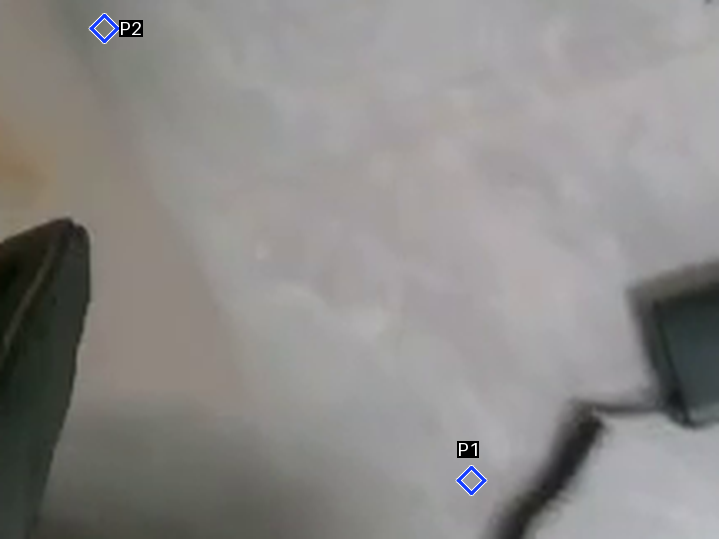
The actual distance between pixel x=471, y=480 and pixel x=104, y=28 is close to 432 millimetres.
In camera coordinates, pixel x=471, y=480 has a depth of 799 millimetres.
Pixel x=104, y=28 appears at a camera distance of 823 millimetres.
